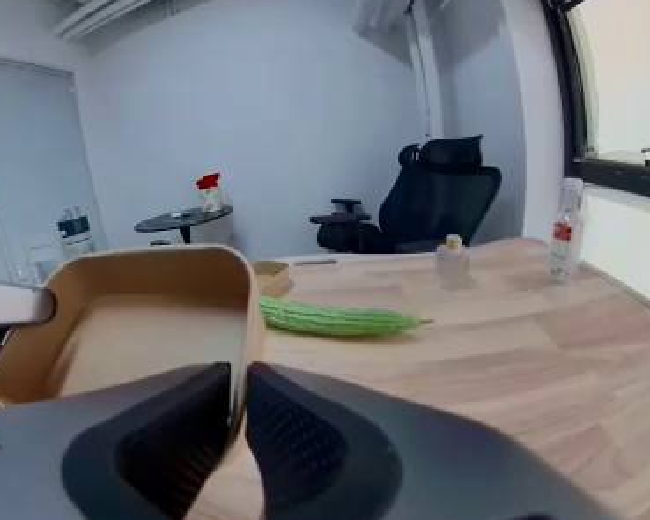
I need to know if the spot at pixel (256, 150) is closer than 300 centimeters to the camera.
yes
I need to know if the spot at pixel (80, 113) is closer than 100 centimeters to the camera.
no
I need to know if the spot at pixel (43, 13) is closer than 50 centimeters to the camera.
no
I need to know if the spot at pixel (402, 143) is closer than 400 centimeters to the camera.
yes
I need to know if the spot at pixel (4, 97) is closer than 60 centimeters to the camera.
no
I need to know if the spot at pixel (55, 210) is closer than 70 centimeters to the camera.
no
